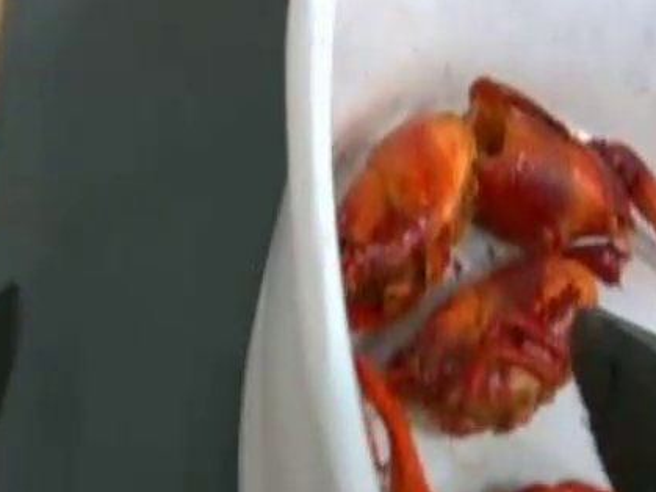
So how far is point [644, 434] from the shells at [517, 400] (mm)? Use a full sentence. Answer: From point [644, 434] to the shells at [517, 400] it is 67 mm.
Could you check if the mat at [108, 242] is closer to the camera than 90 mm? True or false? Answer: false
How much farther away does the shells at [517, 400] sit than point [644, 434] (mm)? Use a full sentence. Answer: The range offset of the shells at [517, 400] beyond point [644, 434] is 66 mm.
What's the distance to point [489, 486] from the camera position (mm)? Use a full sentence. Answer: From the lens, point [489, 486] is about 187 mm away.
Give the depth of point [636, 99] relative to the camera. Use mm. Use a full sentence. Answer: Point [636, 99] lies at roughly 225 mm from the camera.
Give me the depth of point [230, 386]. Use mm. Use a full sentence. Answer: Point [230, 386] appears at a camera distance of 179 mm.
